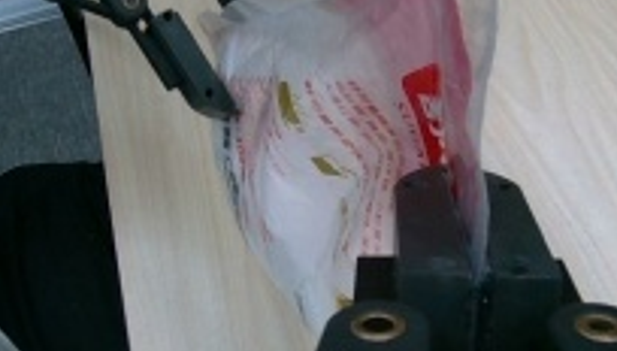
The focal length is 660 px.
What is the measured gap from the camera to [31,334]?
411 mm

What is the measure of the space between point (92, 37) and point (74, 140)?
2.604ft

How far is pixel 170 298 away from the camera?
1.099ft

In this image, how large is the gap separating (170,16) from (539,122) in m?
0.218

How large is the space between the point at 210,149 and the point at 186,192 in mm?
28

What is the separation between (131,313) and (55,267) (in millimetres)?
117

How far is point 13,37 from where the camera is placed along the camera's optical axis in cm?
133.0

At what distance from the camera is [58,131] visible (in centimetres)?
120.2

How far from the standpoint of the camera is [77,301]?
41.8 centimetres

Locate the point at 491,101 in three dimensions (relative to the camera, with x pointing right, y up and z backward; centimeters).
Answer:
(10.4, 4.2, -36.2)

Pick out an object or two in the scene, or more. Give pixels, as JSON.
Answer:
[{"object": "pouch", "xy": [346, 107]}]

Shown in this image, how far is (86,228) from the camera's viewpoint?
443mm

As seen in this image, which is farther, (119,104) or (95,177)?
(95,177)

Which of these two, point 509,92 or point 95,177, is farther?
point 95,177

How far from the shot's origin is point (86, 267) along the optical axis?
1.403 feet

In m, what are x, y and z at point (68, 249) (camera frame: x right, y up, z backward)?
(-0.148, -0.047, -0.434)

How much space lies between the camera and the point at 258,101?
19.6 cm
